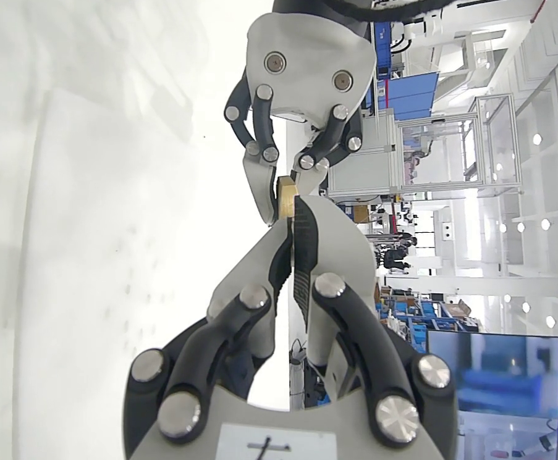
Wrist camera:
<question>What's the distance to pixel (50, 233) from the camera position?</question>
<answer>From the viewpoint of this photo, pixel (50, 233) is 19 centimetres away.</answer>
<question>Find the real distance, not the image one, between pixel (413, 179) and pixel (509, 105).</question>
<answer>The 3D distance between pixel (413, 179) and pixel (509, 105) comes to 116 centimetres.</answer>
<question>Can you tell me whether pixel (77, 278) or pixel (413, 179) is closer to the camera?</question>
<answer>Comparing pixel (77, 278) with pixel (413, 179), the nearer to the camera is pixel (77, 278).</answer>
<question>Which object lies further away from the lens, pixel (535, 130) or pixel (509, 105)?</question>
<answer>From the camera's viewpoint, the farther of pixel (535, 130) and pixel (509, 105) is pixel (535, 130).</answer>
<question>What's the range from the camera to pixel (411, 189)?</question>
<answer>From the viewpoint of this photo, pixel (411, 189) is 312 centimetres away.</answer>
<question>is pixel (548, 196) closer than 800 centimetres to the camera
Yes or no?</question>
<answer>Yes.</answer>
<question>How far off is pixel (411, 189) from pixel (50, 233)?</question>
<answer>The direct distance between pixel (50, 233) and pixel (411, 189) works out to 336 centimetres.</answer>
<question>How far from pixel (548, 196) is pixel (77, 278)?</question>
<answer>Measured point to point, pixel (77, 278) and pixel (548, 196) are 742 centimetres apart.</answer>
